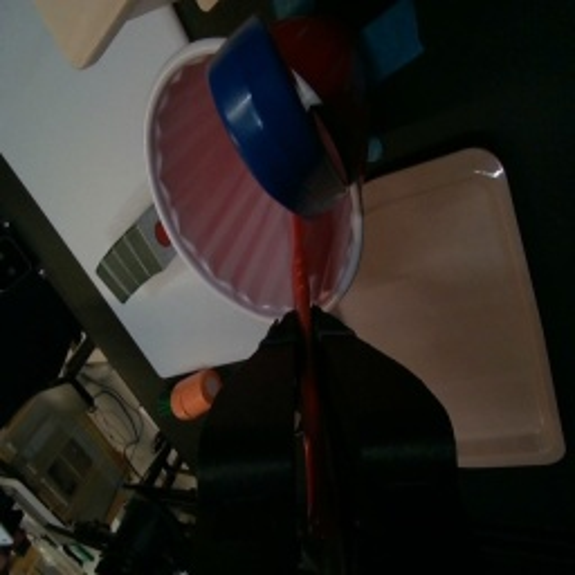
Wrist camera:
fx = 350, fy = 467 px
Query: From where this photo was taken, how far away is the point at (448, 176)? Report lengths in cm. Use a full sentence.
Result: The point at (448, 176) lies at roughly 22.1 cm from the camera.
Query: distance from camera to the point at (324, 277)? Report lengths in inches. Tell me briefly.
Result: The point at (324, 277) is at a depth of 6.4 in.
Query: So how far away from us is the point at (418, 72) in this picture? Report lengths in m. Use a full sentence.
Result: Measured from the camera, the point at (418, 72) is 0.203 m away.
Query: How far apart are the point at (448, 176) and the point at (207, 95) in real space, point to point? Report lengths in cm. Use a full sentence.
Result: The point at (448, 176) and the point at (207, 95) are 15.0 cm apart.
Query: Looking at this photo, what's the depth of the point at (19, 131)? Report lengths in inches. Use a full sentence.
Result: The point at (19, 131) has a depth from the camera of 14.4 in.
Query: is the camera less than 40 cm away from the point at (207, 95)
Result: Yes
